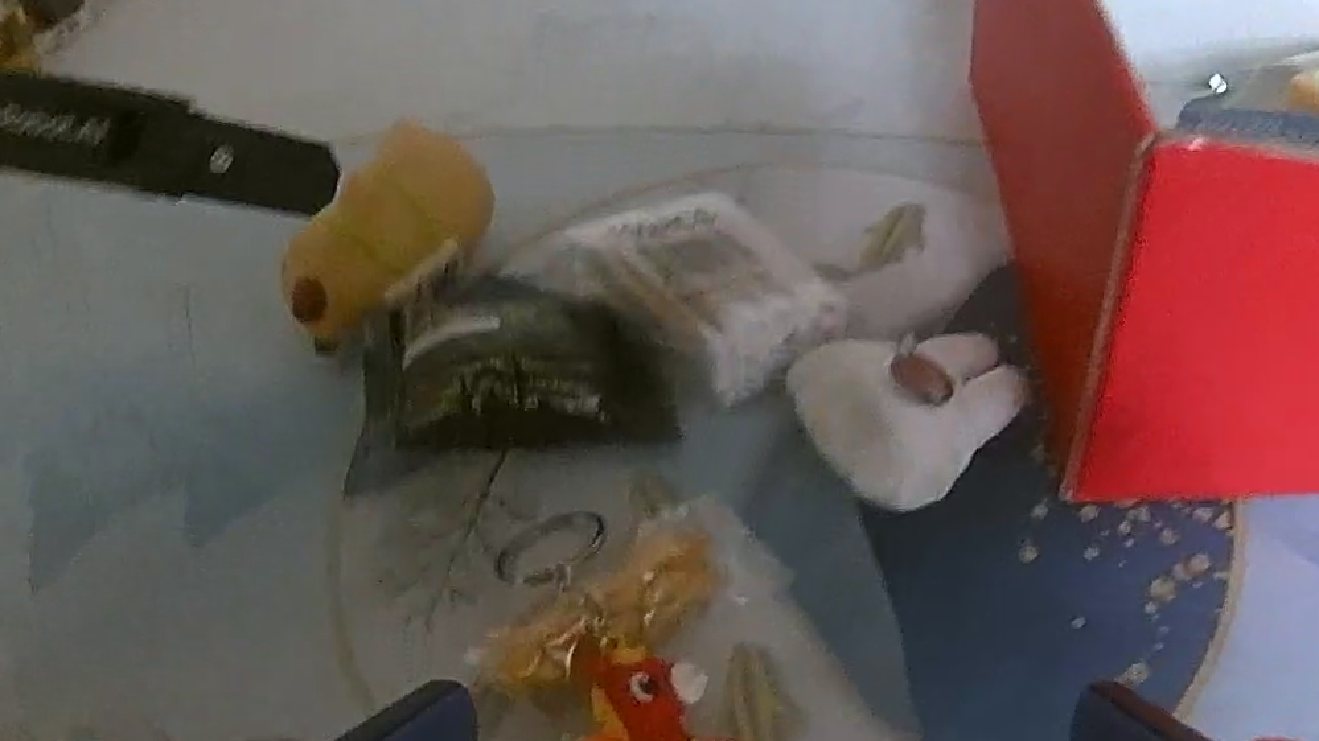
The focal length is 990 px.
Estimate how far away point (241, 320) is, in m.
0.308
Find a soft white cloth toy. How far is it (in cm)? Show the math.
Location: (899, 422)
Edge pixels: (848, 341), (970, 462)
Size in the image = sqrt((970 - 848)**2 + (462 - 341)**2) = 172 px
Actual size ~ 4.2 cm
Distance from the camera = focal length * actual size / size in the image = 990 * 4.2 / 172 = 24.2 cm
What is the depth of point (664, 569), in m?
0.213
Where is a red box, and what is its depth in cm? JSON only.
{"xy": [1244, 320], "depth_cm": 18.1}
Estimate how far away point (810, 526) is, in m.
0.237
